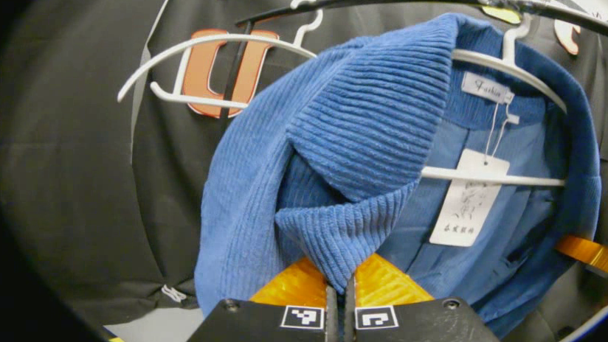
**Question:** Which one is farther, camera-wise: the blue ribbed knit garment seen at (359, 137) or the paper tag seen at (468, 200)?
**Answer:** the paper tag

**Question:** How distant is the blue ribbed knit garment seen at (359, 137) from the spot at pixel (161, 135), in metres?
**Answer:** 0.78 m

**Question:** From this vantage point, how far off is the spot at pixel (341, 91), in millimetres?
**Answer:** 95 mm

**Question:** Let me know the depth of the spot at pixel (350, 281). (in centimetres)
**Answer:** 10 cm

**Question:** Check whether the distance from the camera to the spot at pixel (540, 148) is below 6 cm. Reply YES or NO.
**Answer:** NO

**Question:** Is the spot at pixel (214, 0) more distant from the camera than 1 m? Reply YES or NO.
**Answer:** NO

